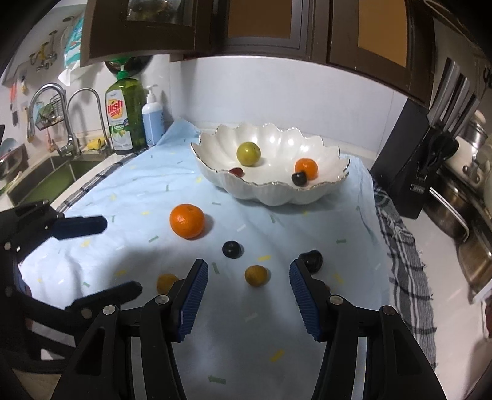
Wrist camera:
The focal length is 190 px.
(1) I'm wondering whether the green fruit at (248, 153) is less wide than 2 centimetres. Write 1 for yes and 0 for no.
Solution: 0
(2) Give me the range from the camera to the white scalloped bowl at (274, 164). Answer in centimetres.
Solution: Its depth is about 39.1 centimetres.
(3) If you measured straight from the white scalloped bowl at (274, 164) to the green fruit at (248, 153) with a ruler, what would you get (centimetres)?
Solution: roughly 6.9 centimetres
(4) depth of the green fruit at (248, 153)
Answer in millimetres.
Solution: It's roughly 350 millimetres from the lens.
